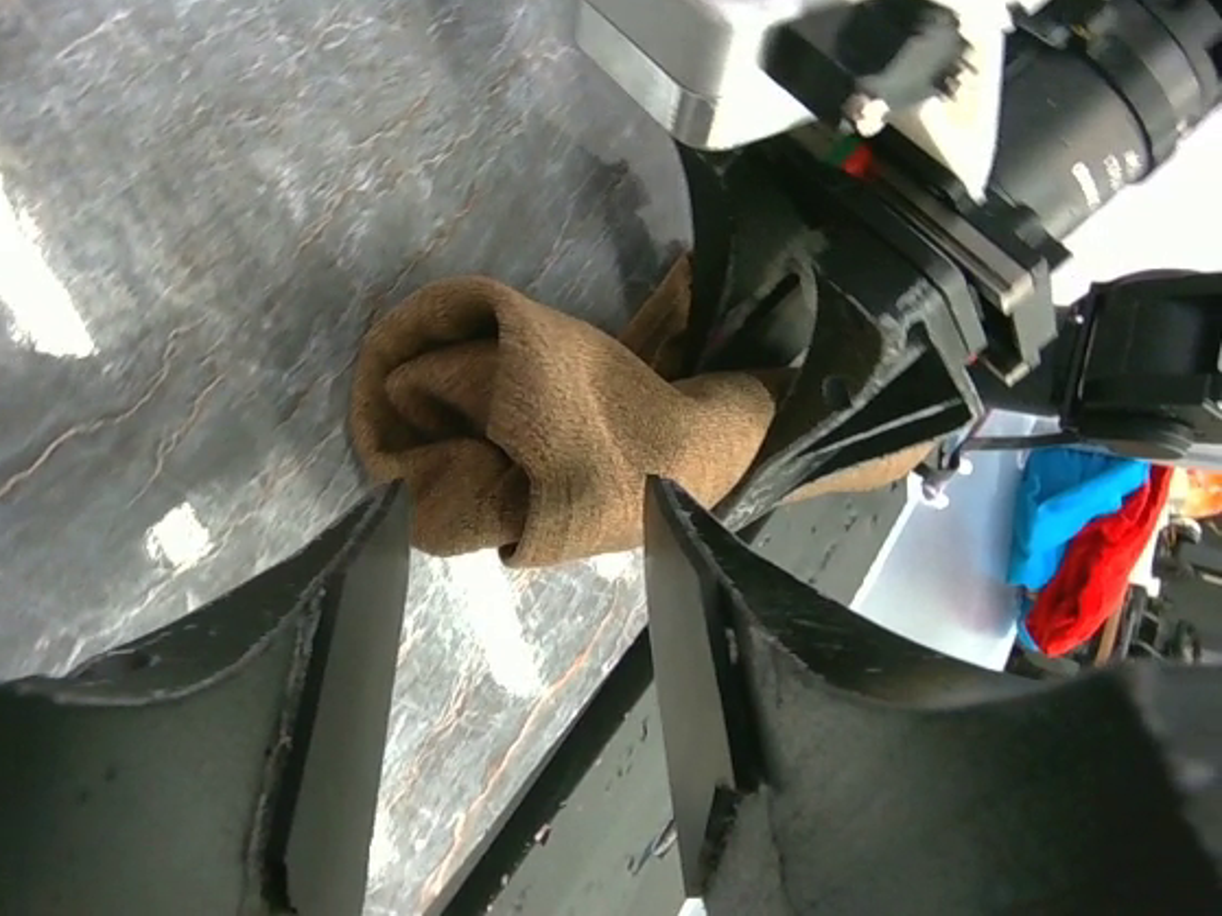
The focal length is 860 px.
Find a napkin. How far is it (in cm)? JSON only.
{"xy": [523, 425], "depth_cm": 16.0}
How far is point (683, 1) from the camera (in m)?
0.118
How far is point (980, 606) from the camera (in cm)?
74.1
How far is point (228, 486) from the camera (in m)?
0.157
